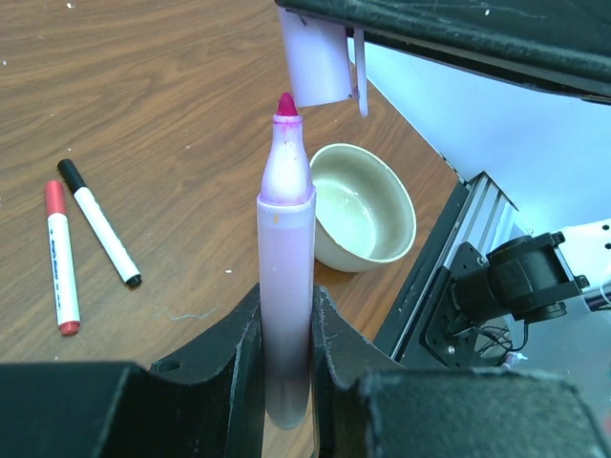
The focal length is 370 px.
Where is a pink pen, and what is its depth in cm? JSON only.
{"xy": [287, 197], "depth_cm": 9.0}
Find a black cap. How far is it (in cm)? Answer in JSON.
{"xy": [67, 167], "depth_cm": 30.6}
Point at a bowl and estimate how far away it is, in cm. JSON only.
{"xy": [366, 215], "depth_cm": 46.5}
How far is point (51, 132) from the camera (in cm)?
32.0
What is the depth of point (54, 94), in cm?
33.7
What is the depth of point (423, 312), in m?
0.45
